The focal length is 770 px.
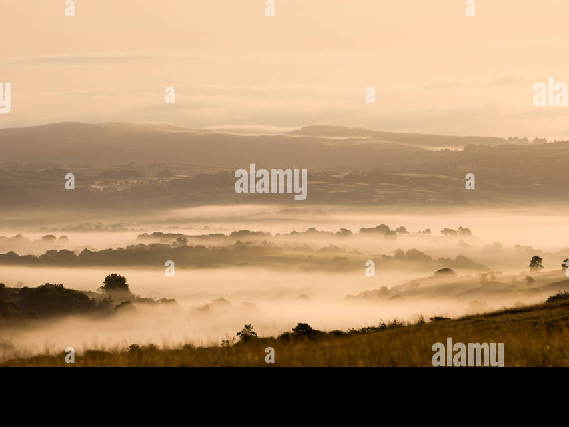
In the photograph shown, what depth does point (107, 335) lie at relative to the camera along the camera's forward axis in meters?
30.5

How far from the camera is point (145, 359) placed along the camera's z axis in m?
22.1

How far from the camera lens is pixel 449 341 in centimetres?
2435

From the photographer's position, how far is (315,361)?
20.9 meters

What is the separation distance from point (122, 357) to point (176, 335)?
248 inches

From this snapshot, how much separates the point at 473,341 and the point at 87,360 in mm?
13033

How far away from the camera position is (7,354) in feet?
92.8

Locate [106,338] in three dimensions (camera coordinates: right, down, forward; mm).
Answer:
(-6538, 4592, 28185)

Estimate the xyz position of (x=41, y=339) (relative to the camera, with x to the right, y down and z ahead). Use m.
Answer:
(-9.75, 5.08, 30.80)

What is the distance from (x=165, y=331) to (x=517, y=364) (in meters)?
15.8

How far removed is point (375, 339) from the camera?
2872cm

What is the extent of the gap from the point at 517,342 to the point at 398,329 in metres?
14.0

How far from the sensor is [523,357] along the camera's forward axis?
20.7 metres

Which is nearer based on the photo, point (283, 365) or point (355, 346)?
point (283, 365)

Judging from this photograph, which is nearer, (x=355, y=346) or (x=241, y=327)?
(x=355, y=346)

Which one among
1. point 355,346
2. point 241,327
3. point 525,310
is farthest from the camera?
point 525,310

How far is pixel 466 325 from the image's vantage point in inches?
1452

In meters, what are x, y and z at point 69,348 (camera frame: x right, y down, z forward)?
(-7.35, 4.62, 26.25)

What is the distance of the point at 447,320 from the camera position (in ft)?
140

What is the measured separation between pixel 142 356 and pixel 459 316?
26741 millimetres
